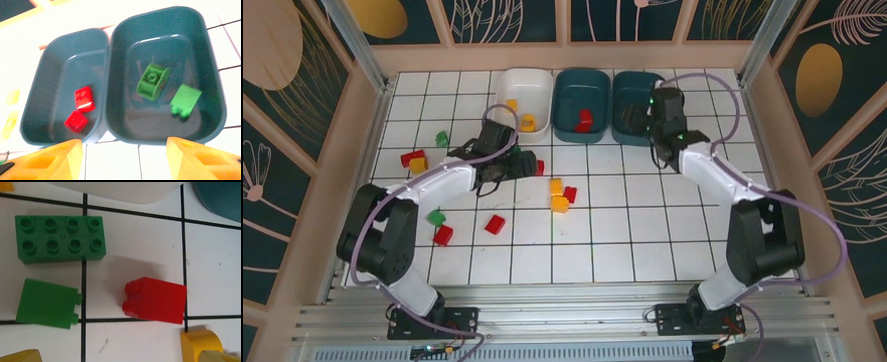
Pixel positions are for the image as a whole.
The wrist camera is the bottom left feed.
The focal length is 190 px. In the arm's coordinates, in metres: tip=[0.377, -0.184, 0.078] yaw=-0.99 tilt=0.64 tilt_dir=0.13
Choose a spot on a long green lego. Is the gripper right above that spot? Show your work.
Long green lego: at (59, 238)
Going straight down, the gripper lands at: (94, 339)
Offset right in the picture ~ -0.031 m
Offset up in the picture ~ 0.077 m
Picture right, in the arm's axes = (cos(yaw), sin(yaw)) = (cos(-0.99), sin(-0.99)) = (0.549, -0.836)
Picture up, in the arm's axes = (-sin(yaw), cos(yaw)) = (0.836, 0.549)
Move = offset right * picture right + offset up * picture up = -0.031 * (0.549, -0.836) + 0.077 * (0.836, 0.549) = (0.047, 0.068) m
Target = tip + move = (0.377, -0.184) + (0.047, 0.068) = (0.424, -0.116) m
Length of the move = sqrt(0.047**2 + 0.068**2) = 0.083 m
Lined up (within 0.02 m)? 0.083 >= 0.02, so no
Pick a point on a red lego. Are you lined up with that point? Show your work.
Red lego: at (156, 300)
Going straight down, the gripper lands at: (94, 339)
Offset right in the picture ~ 0.042 m
Offset up in the picture ~ 0.032 m
Picture right, in the arm's axes = (cos(yaw), sin(yaw)) = (cos(-0.99), sin(-0.99)) = (0.549, -0.836)
Picture up, in the arm's axes = (-sin(yaw), cos(yaw)) = (0.836, 0.549)
Move = offset right * picture right + offset up * picture up = 0.042 * (0.549, -0.836) + 0.032 * (0.836, 0.549) = (0.050, -0.018) m
Target = tip + move = (0.377, -0.184) + (0.050, -0.018) = (0.427, -0.202) m
Length of the move = sqrt(0.050**2 + (-0.018)**2) = 0.053 m
Lined up (within 0.02 m)? 0.053 >= 0.02, so no
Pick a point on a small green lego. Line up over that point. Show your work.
Small green lego: at (47, 303)
Going straight down, the gripper lands at: (94, 339)
Offset right in the picture ~ -0.037 m
Offset up in the picture ~ 0.030 m
Picture right, in the arm's axes = (cos(yaw), sin(yaw)) = (cos(-0.99), sin(-0.99)) = (0.549, -0.836)
Picture up, in the arm's axes = (-sin(yaw), cos(yaw)) = (0.836, 0.549)
Move = offset right * picture right + offset up * picture up = -0.037 * (0.549, -0.836) + 0.030 * (0.836, 0.549) = (0.005, 0.047) m
Target = tip + move = (0.377, -0.184) + (0.005, 0.047) = (0.382, -0.137) m
Length of the move = sqrt(0.005**2 + 0.047**2) = 0.047 m
Lined up to begin with (within 0.02 m)? 0.047 >= 0.02, so no
